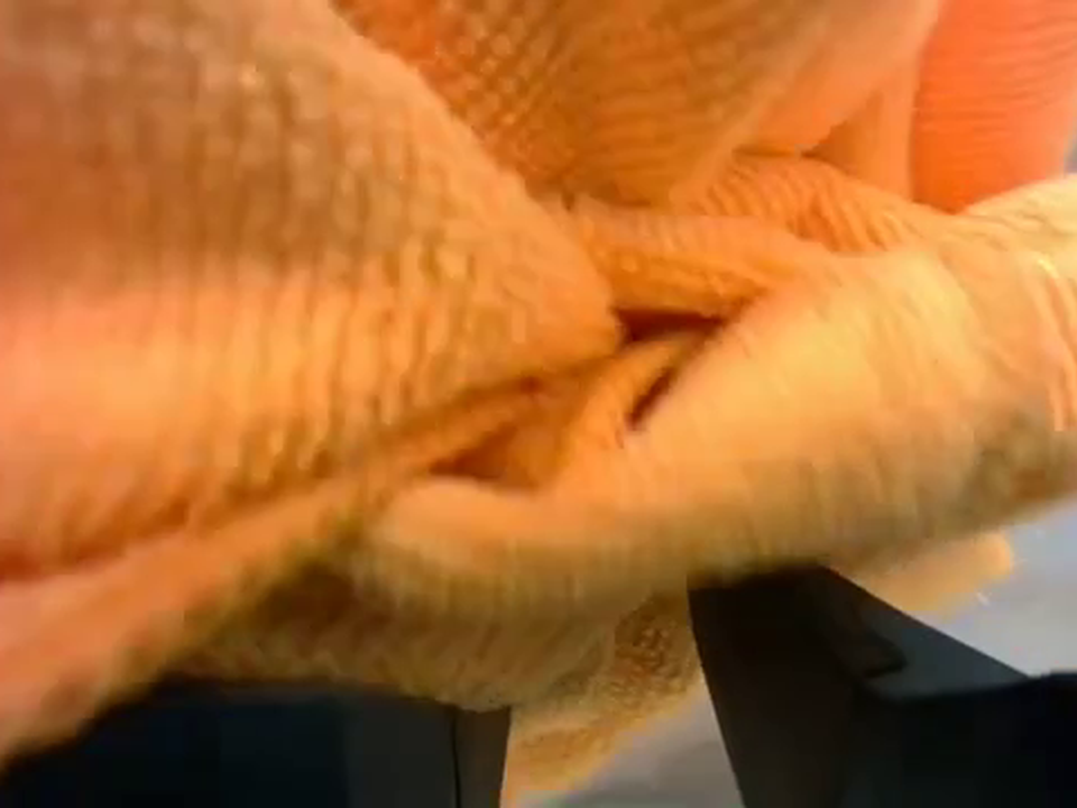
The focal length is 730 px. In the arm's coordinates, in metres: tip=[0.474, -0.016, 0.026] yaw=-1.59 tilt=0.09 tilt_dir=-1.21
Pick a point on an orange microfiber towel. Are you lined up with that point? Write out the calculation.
Orange microfiber towel: at (404, 326)
Going straight down, the gripper lands at: (615, 536)
Offset right in the picture ≈ -0.026 m
Offset up in the picture ≈ 0.038 m
Picture right, in the arm's axes = (cos(yaw), sin(yaw)) = (cos(-1.59), sin(-1.59)) = (-0.019, -1.000)
Picture up, in the arm's axes = (-sin(yaw), cos(yaw)) = (1.000, -0.019)
Move = offset right · picture right + offset up · picture up = -0.026 · (-0.019, -1.000) + 0.038 · (1.000, -0.019) = (0.038, 0.025) m
New position = tip + move = (0.474, -0.016) + (0.038, 0.025) = (0.512, 0.009) m
Length of the move = √(0.038² + 0.025²) = 0.045 m
Lined up (within 0.02 m)? 0.045 ≥ 0.02, so no
